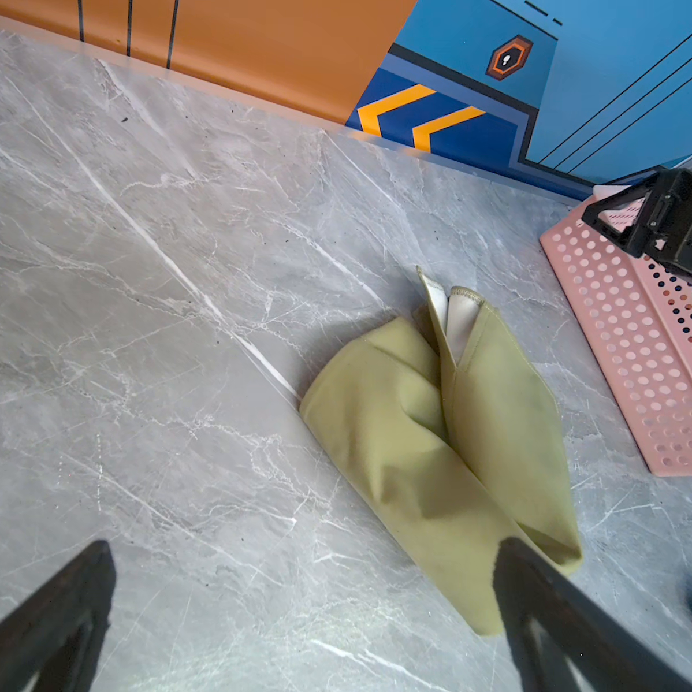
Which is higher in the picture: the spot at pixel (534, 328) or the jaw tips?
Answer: the spot at pixel (534, 328)
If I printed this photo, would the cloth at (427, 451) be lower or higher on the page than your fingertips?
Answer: higher
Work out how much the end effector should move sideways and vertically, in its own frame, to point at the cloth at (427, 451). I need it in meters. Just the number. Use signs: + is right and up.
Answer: 0.085, -0.106
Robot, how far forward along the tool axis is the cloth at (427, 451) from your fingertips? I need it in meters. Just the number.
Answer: 0.155
